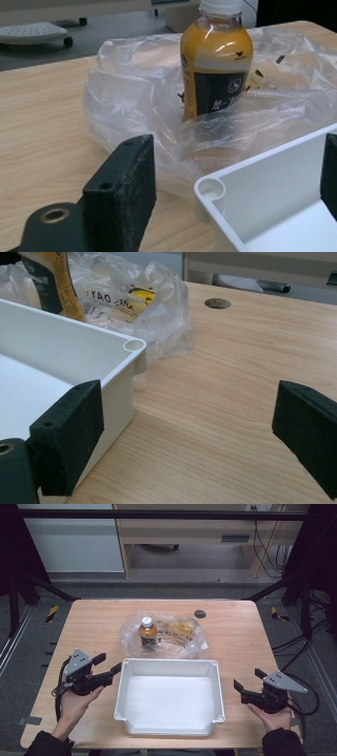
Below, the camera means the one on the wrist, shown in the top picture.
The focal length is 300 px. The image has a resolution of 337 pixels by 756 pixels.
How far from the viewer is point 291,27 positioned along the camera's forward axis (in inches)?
24.54

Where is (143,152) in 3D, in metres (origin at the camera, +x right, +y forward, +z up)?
(-0.007, 0.093, -0.008)

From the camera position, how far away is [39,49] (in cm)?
185.5

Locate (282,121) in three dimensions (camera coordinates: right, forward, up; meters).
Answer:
(0.082, 0.209, 0.004)

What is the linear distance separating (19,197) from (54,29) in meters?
1.73

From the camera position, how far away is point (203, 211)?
0.18 meters

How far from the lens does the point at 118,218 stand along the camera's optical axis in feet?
0.24

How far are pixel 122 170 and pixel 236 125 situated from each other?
0.14 metres

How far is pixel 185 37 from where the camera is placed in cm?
23.3

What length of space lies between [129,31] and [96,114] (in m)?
1.96

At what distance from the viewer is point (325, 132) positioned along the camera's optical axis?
22.1 cm

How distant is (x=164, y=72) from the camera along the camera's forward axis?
33.0 cm

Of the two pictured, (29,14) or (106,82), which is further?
(29,14)

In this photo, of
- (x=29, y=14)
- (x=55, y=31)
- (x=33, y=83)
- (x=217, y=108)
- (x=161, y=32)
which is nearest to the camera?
(x=217, y=108)

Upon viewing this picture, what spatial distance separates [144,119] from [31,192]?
0.417ft

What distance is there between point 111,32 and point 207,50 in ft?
6.45

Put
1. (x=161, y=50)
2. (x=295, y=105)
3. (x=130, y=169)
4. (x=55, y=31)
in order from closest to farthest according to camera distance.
1. (x=130, y=169)
2. (x=295, y=105)
3. (x=161, y=50)
4. (x=55, y=31)

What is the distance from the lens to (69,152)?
0.32 m

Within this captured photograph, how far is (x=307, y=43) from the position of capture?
1.155 feet

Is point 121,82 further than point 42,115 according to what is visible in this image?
No

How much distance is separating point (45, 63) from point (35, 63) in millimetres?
49

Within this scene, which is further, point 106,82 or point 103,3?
point 103,3

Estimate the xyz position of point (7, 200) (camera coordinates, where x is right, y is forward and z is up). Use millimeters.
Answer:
(-137, 275, -64)
